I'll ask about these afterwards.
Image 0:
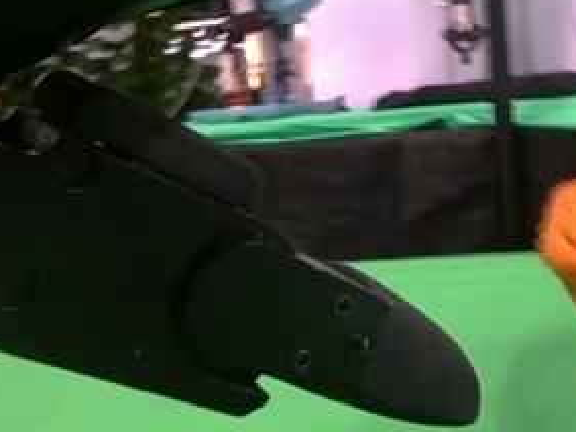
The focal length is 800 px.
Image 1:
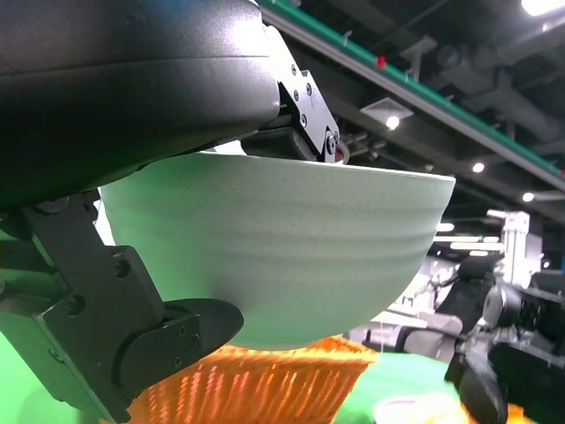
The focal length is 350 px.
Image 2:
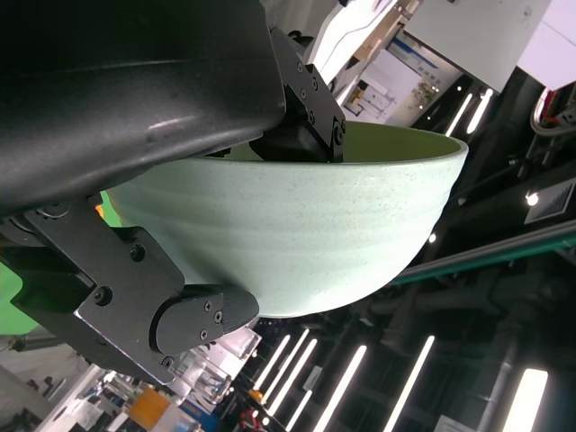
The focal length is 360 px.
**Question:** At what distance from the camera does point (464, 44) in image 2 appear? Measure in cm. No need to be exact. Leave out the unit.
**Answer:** 108

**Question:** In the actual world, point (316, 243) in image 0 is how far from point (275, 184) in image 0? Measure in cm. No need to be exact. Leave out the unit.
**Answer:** 9

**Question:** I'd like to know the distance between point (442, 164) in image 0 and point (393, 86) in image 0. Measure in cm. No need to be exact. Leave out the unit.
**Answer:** 114

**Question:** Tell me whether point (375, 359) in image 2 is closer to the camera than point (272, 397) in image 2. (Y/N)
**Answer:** Y

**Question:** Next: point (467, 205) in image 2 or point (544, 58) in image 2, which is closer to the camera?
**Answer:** point (544, 58) in image 2

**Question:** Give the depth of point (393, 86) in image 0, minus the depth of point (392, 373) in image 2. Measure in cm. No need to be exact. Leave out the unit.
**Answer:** -281

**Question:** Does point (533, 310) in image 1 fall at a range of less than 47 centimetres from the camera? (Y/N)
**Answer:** Y

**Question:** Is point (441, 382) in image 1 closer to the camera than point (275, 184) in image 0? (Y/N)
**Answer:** Y

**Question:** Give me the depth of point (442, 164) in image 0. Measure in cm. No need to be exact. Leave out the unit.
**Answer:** 91

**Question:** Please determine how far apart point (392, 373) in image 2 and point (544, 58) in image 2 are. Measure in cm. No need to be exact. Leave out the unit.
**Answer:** 422

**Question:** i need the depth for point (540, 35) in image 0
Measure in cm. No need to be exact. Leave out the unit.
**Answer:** 189

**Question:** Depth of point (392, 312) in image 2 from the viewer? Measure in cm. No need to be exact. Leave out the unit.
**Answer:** 560

